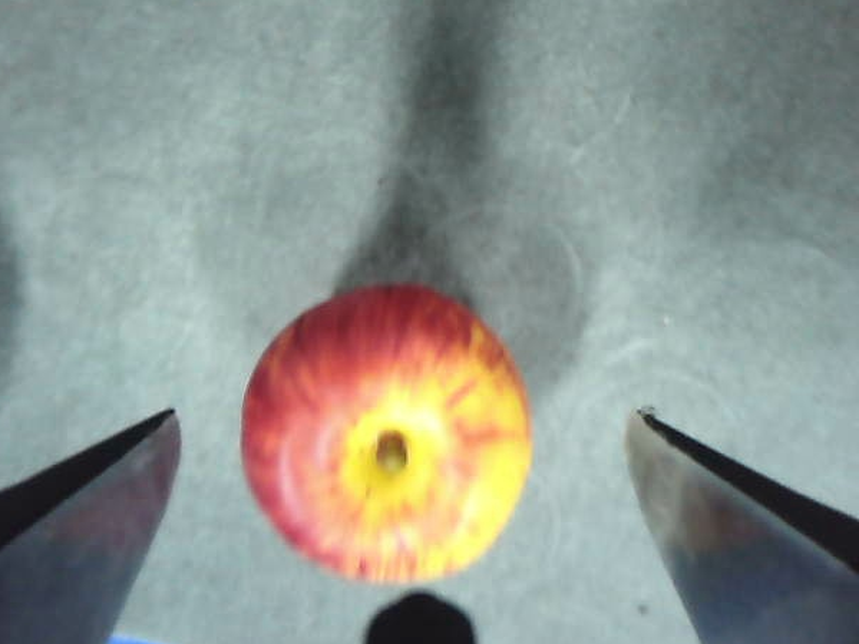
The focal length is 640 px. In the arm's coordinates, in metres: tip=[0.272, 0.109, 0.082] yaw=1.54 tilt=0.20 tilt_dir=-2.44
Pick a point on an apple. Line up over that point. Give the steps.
Apple: pixel (387, 431)
Going straight down, the gripper lands at: (417, 405)
Offset right in the picture: about -0.007 m
Offset up in the picture: about -0.008 m
Picture right, in the arm's axes = (cos(yaw), sin(yaw)) = (cos(1.54), sin(1.54)) = (0.031, 1.000)
Picture up, in the arm's axes = (-sin(yaw), cos(yaw)) = (-1.000, 0.031)
Move = offset right * picture right + offset up * picture up = -0.007 * (0.031, 1.000) + (-0.008) * (-1.000, 0.031) = (0.008, -0.007) m
New position = tip + move = (0.272, 0.109) + (0.008, -0.007) = (0.280, 0.102) m
Length of the move = sqrt(0.008^2 + (-0.007)^2) = 0.011 m
Already lined up (within 0.02 m)? 0.011 < 0.02, so yes
